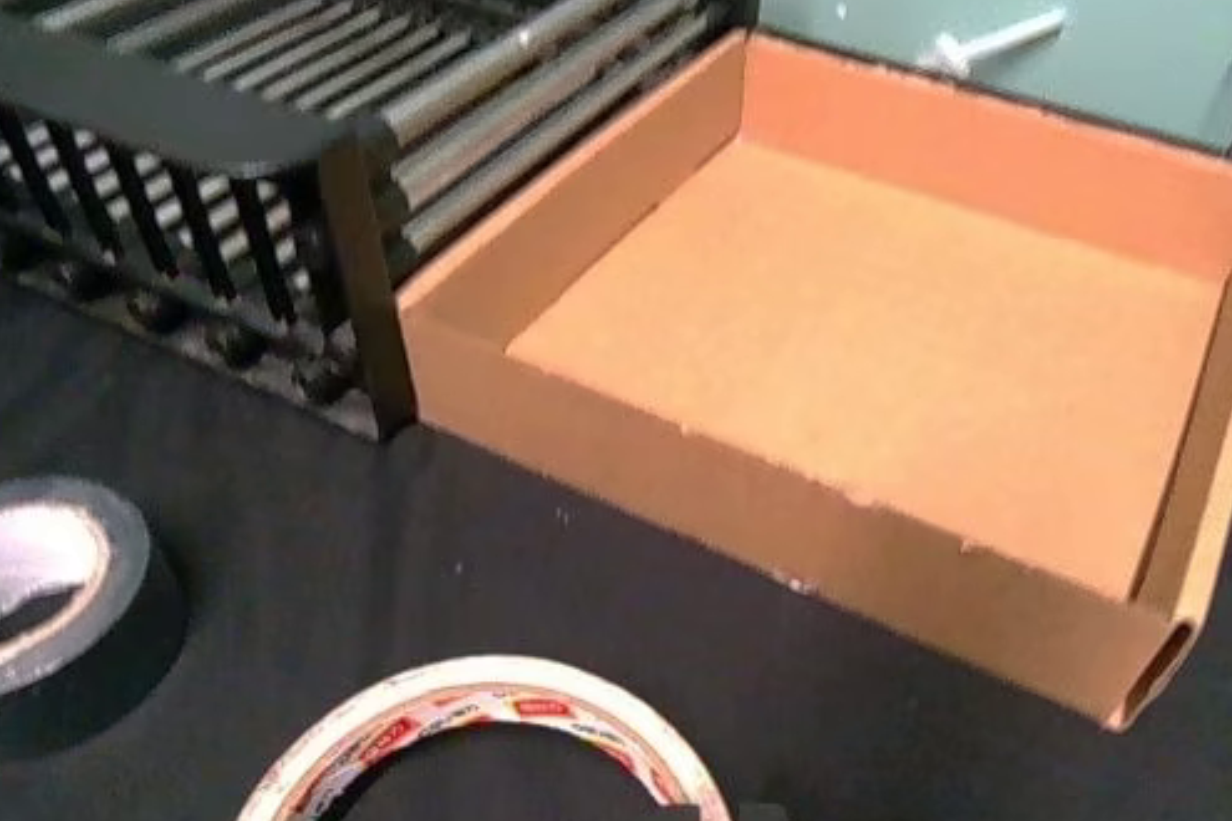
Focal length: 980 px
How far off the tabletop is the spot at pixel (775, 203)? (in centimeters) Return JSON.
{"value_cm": 0.0}
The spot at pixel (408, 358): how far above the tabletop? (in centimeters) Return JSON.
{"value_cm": 2.2}
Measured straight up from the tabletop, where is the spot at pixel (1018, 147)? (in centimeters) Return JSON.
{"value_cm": 2.5}
